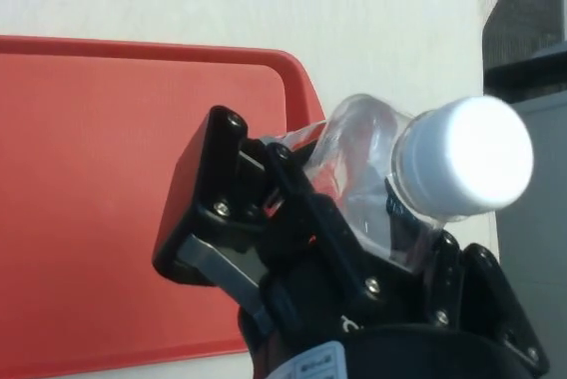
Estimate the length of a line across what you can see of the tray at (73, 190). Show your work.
Real size ≈ 26.2 cm
Edges: (133, 43), (133, 365)
Size in pixels = 365 − 43 = 322 px
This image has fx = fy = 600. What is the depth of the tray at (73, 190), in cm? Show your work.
Depth = focal length × real size ÷ size in pixels = 600 × 26.2 ÷ 322 = 48.8 cm
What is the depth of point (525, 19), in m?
1.527
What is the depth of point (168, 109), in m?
0.511
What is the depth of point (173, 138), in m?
0.513
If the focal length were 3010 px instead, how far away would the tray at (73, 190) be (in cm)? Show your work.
Depth = focal length × real size ÷ size in pixels = 3010 × 26.2 ÷ 322 = 244.9 cm
